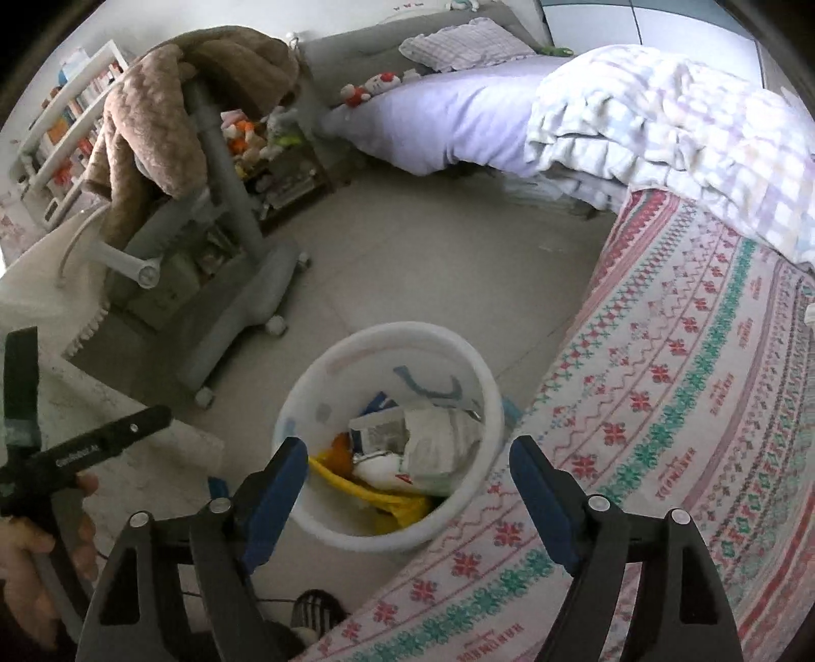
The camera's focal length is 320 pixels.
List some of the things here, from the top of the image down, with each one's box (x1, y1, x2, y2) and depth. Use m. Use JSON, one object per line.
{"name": "gray wheeled desk stand", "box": [125, 77, 307, 407], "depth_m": 0.838}
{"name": "stuffed toy", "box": [340, 84, 371, 108], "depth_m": 0.861}
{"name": "stuffed toy", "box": [261, 106, 297, 142], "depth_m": 1.003}
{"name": "white plastic bin", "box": [273, 322, 504, 552], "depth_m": 0.300}
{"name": "white plastic package", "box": [403, 403, 483, 477], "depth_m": 0.267}
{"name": "white plastic package", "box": [349, 407, 408, 455], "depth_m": 0.294}
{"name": "white plastic package", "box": [353, 452, 470, 497], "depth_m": 0.257}
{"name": "yellow plastic bag", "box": [309, 456, 433, 535], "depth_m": 0.227}

